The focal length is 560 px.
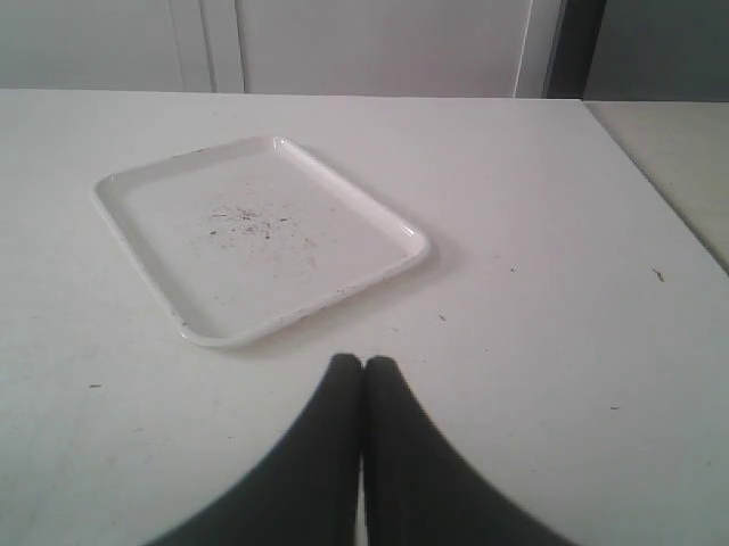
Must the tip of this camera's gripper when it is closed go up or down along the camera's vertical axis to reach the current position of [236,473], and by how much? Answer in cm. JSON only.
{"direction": "down", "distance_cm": 7.9}

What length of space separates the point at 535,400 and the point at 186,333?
211 millimetres

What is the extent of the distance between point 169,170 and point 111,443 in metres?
0.296

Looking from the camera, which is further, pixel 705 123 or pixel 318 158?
pixel 705 123

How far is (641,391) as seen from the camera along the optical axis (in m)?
0.323

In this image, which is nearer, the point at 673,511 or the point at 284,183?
the point at 673,511

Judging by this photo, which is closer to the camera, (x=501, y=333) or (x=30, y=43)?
(x=501, y=333)

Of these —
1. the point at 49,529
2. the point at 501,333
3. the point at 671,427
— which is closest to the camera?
the point at 49,529

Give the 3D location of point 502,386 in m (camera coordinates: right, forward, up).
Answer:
(0.081, 0.325, -0.079)

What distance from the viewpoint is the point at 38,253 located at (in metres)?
0.426

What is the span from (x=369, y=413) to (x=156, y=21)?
1.178 metres

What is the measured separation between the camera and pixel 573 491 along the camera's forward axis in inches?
10.73

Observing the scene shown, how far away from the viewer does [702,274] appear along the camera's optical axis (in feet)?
1.352

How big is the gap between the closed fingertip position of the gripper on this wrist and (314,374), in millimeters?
216

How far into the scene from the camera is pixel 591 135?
1.998ft

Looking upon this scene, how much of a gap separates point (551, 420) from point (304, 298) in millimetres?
173

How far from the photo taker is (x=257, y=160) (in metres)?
0.551

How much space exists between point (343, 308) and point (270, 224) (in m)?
0.119

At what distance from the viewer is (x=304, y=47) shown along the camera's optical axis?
1108 millimetres

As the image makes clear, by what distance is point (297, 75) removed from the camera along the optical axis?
1.140 m

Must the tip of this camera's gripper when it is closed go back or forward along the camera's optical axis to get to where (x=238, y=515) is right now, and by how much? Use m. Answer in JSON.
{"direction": "back", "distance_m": 0.058}

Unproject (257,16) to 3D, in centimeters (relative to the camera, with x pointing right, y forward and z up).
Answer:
(-20.1, 108.4, 44.6)

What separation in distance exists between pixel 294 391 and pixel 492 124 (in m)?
0.425

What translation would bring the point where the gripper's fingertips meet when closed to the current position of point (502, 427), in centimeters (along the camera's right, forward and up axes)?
(7.5, 18.2, -6.4)

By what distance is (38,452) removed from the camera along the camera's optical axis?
0.287 metres

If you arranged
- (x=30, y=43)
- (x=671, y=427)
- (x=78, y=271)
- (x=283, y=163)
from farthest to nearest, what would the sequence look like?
(x=30, y=43) → (x=283, y=163) → (x=78, y=271) → (x=671, y=427)

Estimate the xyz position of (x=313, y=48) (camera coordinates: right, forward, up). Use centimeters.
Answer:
(-9.7, 110.8, 39.4)
